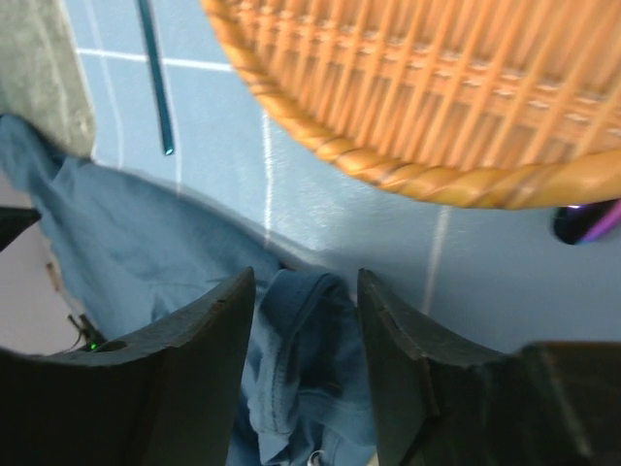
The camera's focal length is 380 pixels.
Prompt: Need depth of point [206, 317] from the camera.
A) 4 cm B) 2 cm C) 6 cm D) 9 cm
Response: D

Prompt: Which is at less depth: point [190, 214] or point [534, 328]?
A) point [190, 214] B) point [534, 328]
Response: B

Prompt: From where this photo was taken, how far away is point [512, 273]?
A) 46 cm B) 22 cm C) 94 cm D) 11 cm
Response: D

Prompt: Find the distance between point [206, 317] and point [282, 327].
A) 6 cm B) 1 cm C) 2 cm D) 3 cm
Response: A

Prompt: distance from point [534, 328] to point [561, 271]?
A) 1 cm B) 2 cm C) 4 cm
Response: B

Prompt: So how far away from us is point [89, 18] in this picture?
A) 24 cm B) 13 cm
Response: A

